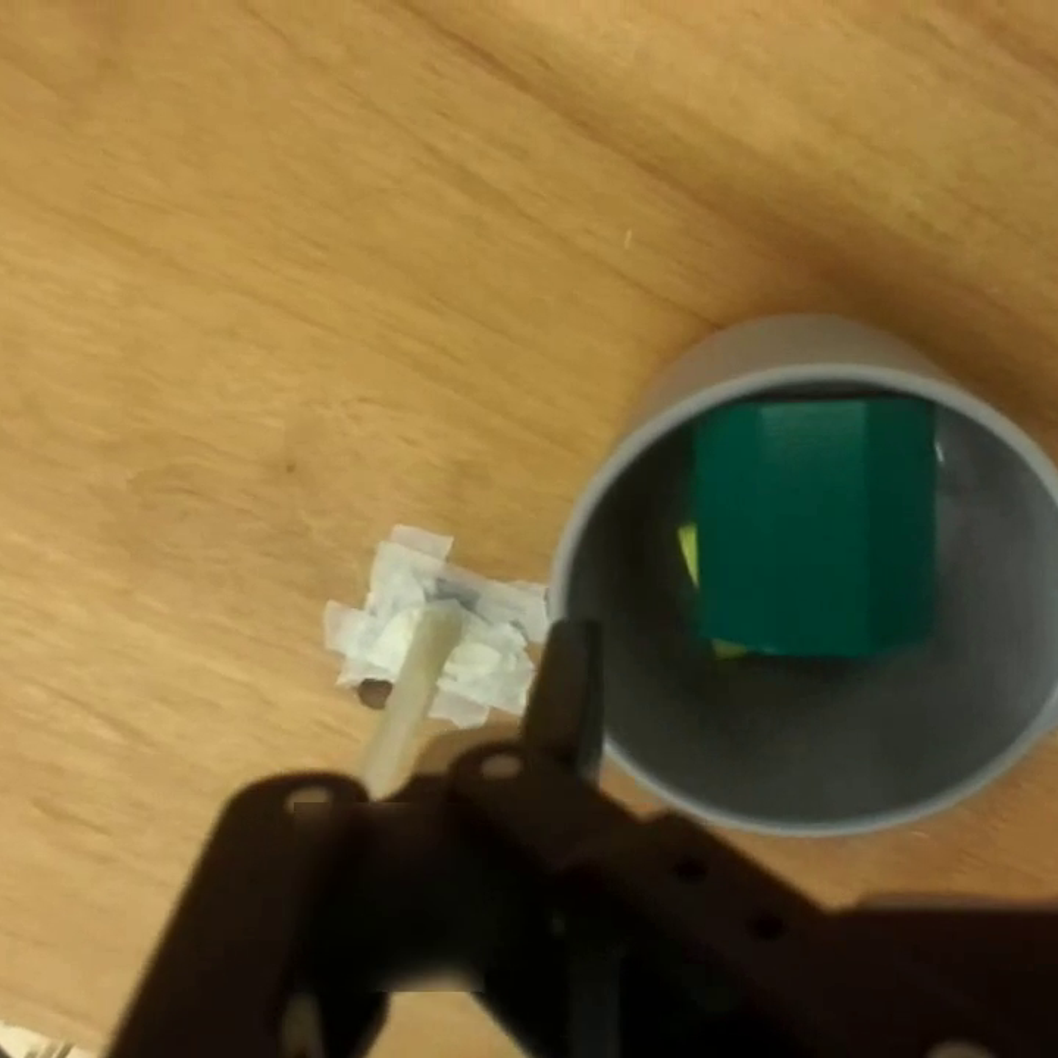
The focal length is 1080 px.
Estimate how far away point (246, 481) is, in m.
0.227
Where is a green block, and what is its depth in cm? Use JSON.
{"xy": [807, 529], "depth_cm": 17.1}
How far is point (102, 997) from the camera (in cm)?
29.3
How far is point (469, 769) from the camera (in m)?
0.114
